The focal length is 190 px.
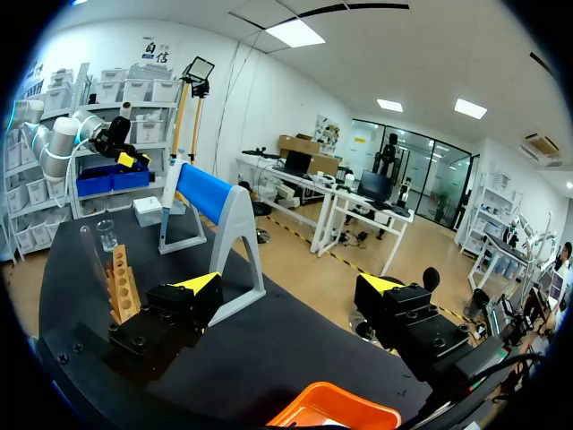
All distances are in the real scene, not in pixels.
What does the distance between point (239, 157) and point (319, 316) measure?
2454mm

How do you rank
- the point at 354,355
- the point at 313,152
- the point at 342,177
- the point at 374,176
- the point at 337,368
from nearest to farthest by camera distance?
the point at 337,368 → the point at 354,355 → the point at 374,176 → the point at 313,152 → the point at 342,177

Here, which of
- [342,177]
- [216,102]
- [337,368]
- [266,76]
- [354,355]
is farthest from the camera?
[342,177]

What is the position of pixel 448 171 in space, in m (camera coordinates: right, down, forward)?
(4.371, -1.049, 3.754)

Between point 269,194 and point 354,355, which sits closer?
point 354,355

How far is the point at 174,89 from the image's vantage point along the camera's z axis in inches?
52.09

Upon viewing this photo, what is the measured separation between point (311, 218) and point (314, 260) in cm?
118.5

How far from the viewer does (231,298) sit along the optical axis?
1.263ft

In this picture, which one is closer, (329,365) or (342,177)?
(329,365)

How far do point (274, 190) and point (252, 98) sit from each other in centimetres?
158.6

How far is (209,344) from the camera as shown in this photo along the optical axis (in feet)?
0.855

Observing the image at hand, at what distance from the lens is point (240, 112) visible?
2580 mm

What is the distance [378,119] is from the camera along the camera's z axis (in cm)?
481.1

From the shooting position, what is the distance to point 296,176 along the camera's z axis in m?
2.017

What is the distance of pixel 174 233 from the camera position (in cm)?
56.6

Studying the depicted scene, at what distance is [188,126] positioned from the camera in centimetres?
203.7

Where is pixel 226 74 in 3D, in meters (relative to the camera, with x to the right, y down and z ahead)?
(-0.914, -1.948, 2.109)

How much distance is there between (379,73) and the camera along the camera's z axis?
224.9cm

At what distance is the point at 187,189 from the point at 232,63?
109.61 inches

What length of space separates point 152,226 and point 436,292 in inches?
100.99

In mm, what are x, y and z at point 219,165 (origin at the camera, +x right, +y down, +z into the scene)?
(-1073, -676, 2687)

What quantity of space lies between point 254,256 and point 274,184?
9.523ft

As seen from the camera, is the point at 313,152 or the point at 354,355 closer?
the point at 354,355
